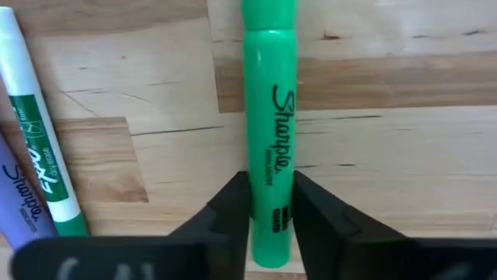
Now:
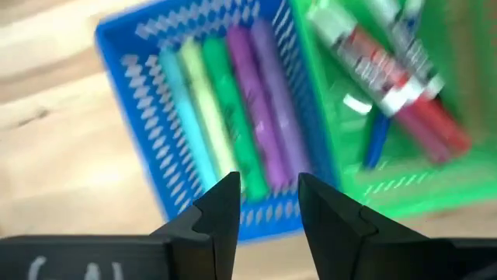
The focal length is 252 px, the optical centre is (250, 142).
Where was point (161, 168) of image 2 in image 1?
out of view
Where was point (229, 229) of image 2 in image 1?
on the gripper
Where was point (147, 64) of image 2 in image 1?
out of view
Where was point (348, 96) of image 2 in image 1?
out of view
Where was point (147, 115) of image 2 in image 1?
out of view
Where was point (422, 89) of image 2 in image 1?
out of view
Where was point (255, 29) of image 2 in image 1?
out of view
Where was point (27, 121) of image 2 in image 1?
out of view
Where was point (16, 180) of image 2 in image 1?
out of view
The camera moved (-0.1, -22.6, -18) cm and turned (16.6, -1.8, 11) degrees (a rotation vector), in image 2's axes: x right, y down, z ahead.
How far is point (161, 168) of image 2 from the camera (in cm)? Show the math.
Match in image 1: out of view, so can't triangulate
Depth by eye ~ 16.6 cm
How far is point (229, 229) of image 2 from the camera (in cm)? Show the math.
Match in image 1: it moves with the camera, so can't triangulate
Depth by eye ~ 7.7 cm
